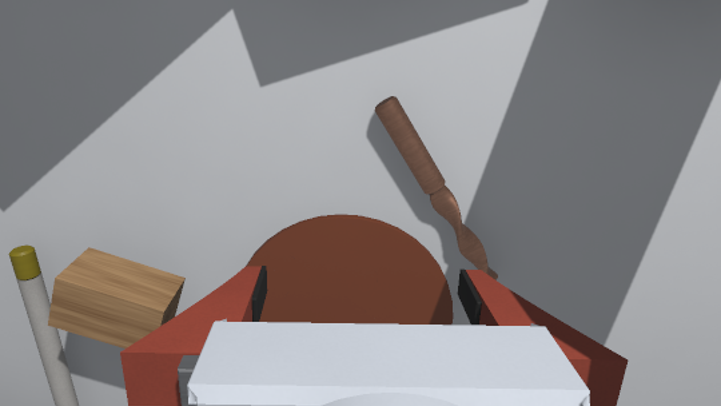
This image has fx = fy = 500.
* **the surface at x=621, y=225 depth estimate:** 8.6 inches.
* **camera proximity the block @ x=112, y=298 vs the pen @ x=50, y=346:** The block.
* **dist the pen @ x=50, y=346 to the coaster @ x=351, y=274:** 5.8 inches.
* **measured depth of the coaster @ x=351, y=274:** 8.7 inches.
